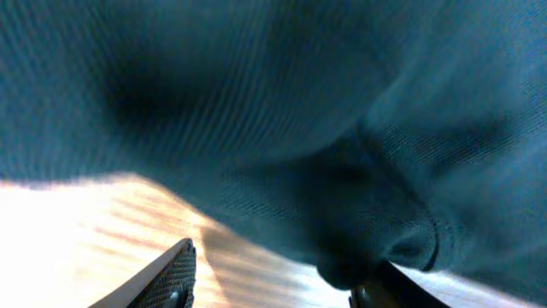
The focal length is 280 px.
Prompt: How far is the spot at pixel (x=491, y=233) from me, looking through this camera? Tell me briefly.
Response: About 11.6 cm.

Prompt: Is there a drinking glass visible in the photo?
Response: No, there is no drinking glass visible in the photo.

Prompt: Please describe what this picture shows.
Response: The picture shows a blurry, close-up view of dark blue fabric above a light brown surface, with the black ridged tips of a gripper at the bottom edge.

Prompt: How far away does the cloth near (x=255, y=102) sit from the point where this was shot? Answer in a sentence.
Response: It's 8.7 cm away.

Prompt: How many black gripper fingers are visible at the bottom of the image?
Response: Two fingers.

